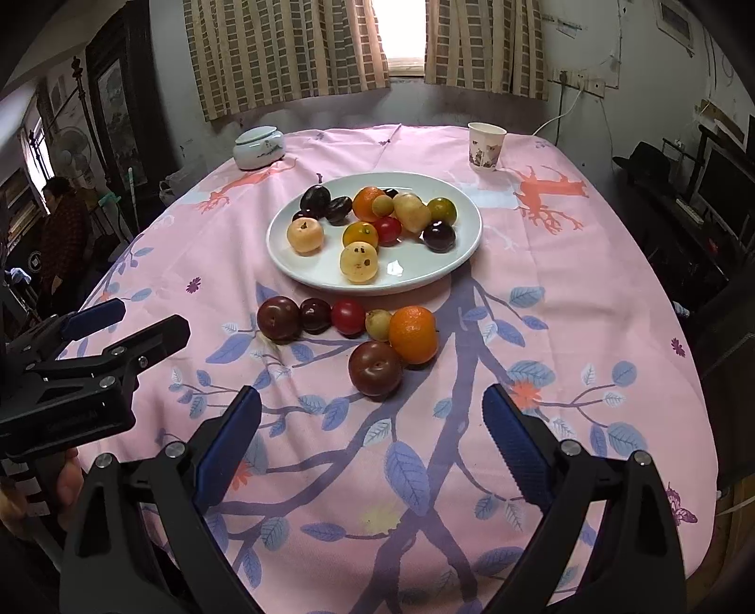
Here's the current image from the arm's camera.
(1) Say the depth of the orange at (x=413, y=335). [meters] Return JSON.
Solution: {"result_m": 0.210}
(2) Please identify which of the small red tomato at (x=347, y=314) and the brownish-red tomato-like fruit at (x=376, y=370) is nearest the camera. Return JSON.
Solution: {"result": "brownish-red tomato-like fruit"}
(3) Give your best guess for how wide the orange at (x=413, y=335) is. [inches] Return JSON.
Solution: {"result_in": 1.4}
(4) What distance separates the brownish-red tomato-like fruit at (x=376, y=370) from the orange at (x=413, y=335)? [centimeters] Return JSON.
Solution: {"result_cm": 3.7}
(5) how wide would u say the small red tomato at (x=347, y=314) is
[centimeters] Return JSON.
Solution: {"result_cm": 2.9}
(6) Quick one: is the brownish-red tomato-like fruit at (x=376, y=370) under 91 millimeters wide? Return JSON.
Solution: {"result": true}
